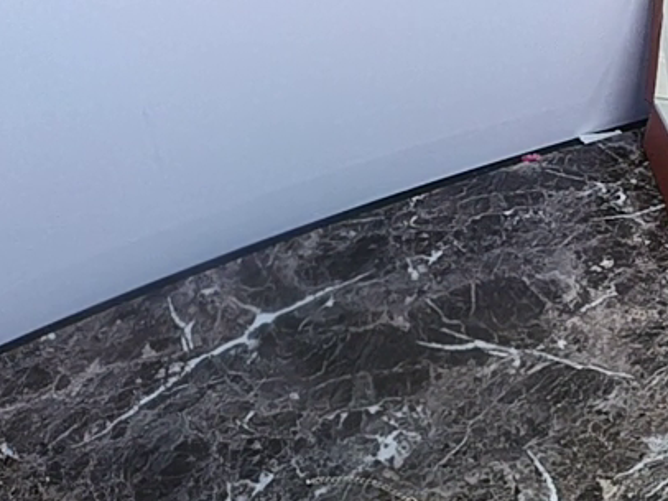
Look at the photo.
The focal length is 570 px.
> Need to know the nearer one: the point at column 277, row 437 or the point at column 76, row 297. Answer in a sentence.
In the comparison between the point at column 277, row 437 and the point at column 76, row 297, the closer to the camera is the point at column 277, row 437.
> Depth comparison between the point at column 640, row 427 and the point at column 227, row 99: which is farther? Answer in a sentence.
Of the point at column 640, row 427 and the point at column 227, row 99, the one with the larger depth is the point at column 227, row 99.
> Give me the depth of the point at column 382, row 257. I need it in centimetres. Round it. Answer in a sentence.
In this image, the depth of the point at column 382, row 257 is roughly 51 cm.
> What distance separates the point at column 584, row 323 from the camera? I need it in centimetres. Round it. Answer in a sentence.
The point at column 584, row 323 has a depth from the camera of 42 cm.
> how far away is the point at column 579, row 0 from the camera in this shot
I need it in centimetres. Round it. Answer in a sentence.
The camera sees the point at column 579, row 0 at a depth of 52 cm.
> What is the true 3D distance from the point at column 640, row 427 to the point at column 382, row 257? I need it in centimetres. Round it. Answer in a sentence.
Going straight from the point at column 640, row 427 to the point at column 382, row 257 covers 27 cm.
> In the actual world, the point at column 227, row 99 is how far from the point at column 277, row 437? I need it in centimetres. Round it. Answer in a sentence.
The real-world distance between the point at column 227, row 99 and the point at column 277, row 437 is approximately 28 cm.
